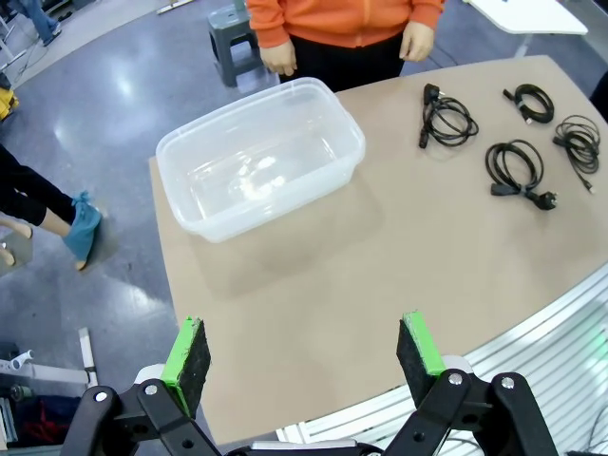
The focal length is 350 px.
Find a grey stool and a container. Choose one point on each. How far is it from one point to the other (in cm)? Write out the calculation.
Grey stool: pixel (229, 21), depth ≈ 167.7 cm
Container: pixel (273, 151), depth ≈ 67.0 cm
Offset across the image ≈ 111.2 cm
Depth offset = 167.7 - 67.0 = 100.7 cm
Straight-line distance = √(offset across the image² + depth offset²) = √(111.2² + 100.7²) = 150.0 cm
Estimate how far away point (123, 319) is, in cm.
149.6
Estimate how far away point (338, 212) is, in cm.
62.2
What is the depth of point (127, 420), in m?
0.09
